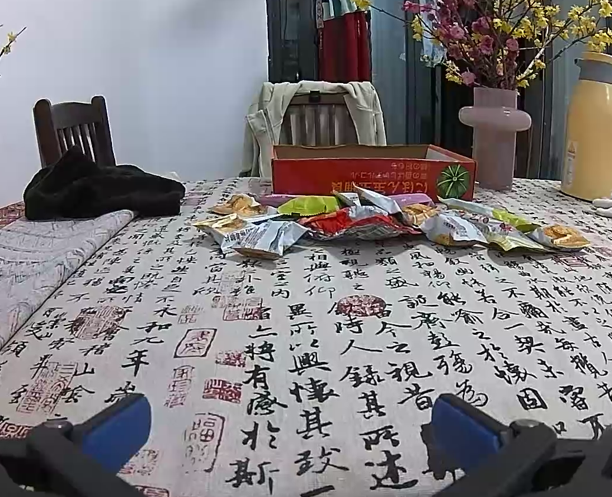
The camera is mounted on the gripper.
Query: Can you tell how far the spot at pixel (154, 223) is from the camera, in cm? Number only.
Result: 59
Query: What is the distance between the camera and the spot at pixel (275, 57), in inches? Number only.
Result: 82
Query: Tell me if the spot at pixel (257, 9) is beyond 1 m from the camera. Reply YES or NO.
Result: YES.
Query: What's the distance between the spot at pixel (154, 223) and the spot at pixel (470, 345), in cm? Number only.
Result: 46
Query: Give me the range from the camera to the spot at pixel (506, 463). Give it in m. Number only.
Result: 0.07
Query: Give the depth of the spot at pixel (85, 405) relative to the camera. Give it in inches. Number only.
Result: 9
